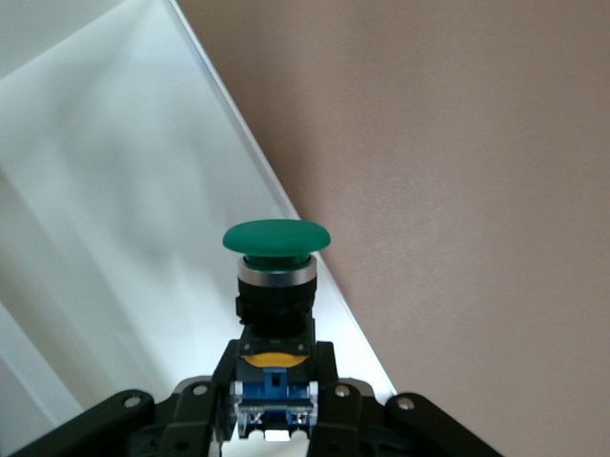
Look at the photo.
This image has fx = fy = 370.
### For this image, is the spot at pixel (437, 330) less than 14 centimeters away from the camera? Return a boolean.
False

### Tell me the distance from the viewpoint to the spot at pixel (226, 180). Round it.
25 centimeters.

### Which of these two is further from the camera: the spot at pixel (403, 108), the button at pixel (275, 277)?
The spot at pixel (403, 108).

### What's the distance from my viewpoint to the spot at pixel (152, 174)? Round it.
25 centimeters.

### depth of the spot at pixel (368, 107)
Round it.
26 centimeters.

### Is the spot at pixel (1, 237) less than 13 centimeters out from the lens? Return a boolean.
False

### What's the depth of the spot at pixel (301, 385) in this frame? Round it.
12 centimeters.

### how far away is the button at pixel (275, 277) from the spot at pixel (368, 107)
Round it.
18 centimeters.

